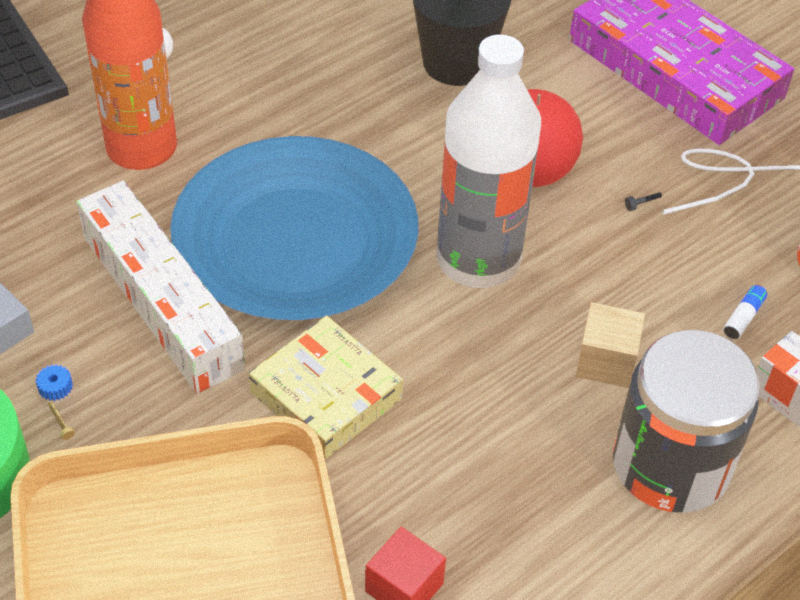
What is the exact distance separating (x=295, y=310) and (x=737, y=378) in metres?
0.335

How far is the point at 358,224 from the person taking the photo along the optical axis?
45.33 inches

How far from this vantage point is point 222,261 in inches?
44.05

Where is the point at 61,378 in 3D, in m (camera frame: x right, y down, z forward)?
(-0.246, 0.057, 1.038)

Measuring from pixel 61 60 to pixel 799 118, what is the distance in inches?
25.76

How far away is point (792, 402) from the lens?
3.389 ft

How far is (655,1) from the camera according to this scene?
50.72 inches

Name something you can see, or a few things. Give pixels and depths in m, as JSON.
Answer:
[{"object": "box", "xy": [327, 384], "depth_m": 1.024}]

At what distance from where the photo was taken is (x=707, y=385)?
0.929 metres

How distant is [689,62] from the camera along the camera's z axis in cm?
123.7

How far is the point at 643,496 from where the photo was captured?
3.240 feet

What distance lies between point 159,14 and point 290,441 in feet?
1.147

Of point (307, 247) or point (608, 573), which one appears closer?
point (608, 573)

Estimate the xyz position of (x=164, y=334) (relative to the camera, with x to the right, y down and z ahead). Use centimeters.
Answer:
(-17.3, 2.5, 105.0)

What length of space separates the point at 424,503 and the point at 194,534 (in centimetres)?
16.0

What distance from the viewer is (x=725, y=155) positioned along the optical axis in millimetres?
1216

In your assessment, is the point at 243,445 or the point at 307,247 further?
the point at 307,247

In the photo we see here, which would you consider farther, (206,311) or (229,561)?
(206,311)
